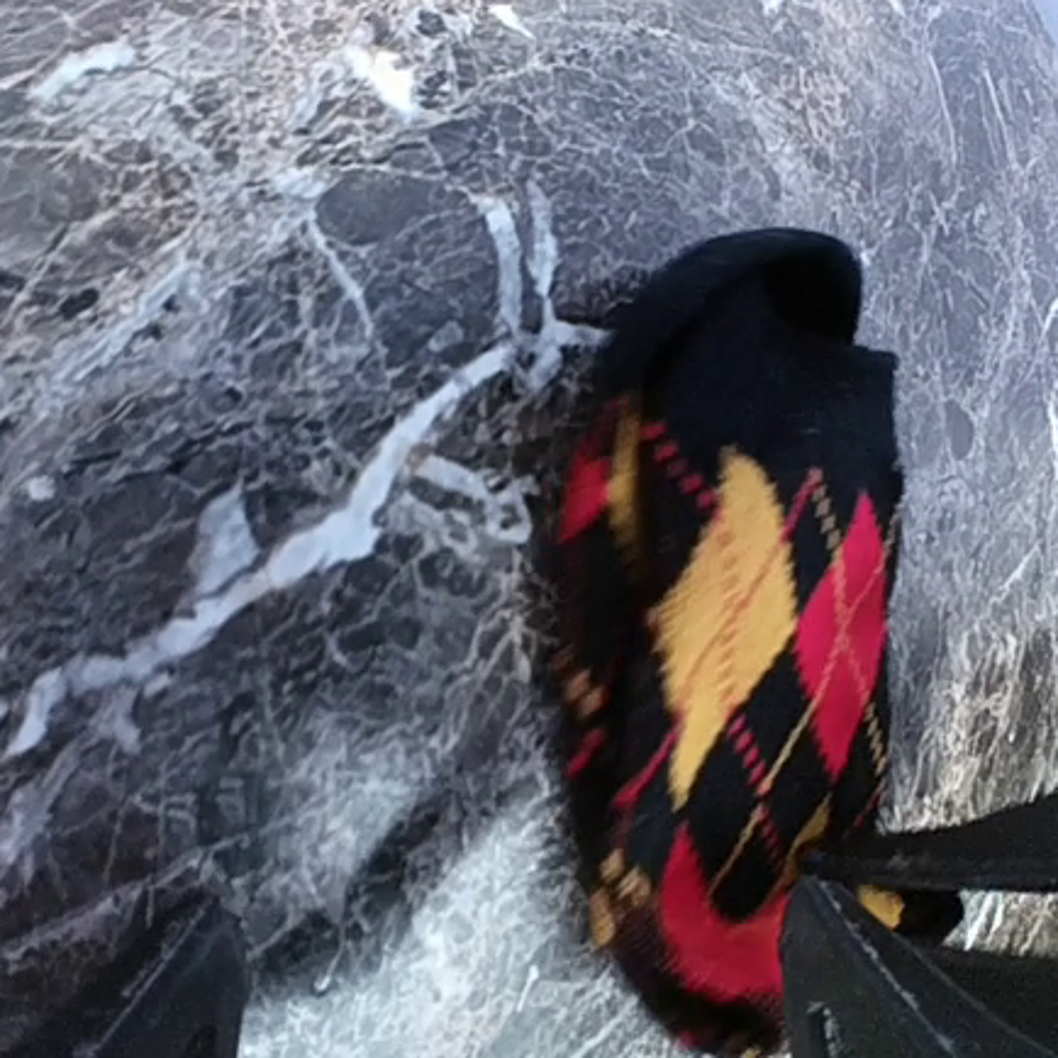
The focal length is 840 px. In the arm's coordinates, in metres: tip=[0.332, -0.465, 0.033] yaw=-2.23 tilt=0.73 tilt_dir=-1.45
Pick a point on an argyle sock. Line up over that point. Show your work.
Argyle sock: pixel (732, 642)
Going straight down, the gripper lands at: (424, 883)
Error right in the picture ≈ 0.053 m
Error up in the picture ≈ 0.032 m
Picture right, in the arm's axes = (cos(yaw), sin(yaw)) = (cos(-2.23), sin(-2.23)) = (-0.612, -0.790)
Picture up, in the arm's axes = (-sin(yaw), cos(yaw)) = (0.790, -0.612)
Move = error right × picture right + error up × picture up = 0.053 × (-0.612, -0.790) + 0.032 × (0.790, -0.612) = (-0.007, -0.061) m
New position = tip + move = (0.332, -0.465) + (-0.007, -0.061) = (0.325, -0.526) m
Distance to move = √((-0.007)² + (-0.061)²) = 0.061 m
Lined up to begin with (within 0.02 m)? 0.061 ≥ 0.02, so no
